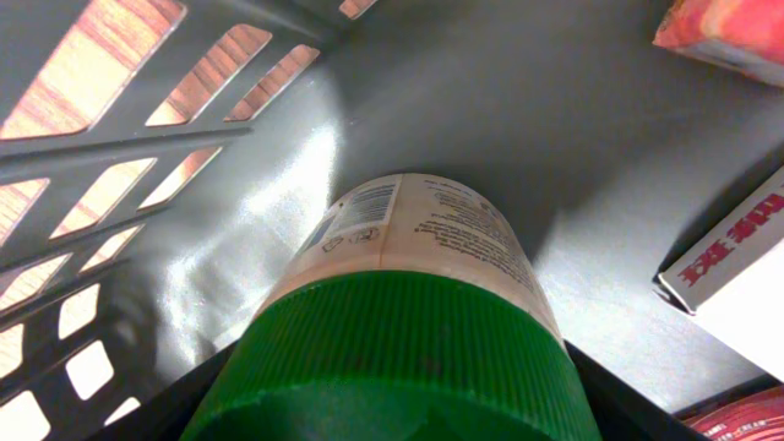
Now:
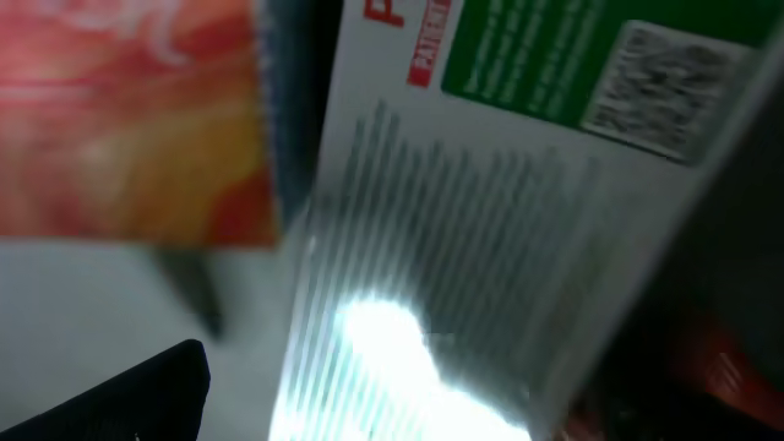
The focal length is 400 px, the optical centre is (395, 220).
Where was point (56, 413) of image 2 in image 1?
on the gripper
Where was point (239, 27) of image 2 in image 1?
out of view
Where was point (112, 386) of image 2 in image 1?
on the gripper
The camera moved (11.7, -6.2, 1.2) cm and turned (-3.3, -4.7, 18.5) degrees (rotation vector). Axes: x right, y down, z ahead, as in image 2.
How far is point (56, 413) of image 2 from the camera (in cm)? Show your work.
Same point in image 1: it moves with the camera, so can't triangulate
Depth ≈ 6.1 cm
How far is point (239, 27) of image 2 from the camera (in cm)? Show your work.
Same point in image 1: out of view, so can't triangulate
Depth ≈ 4.0 cm
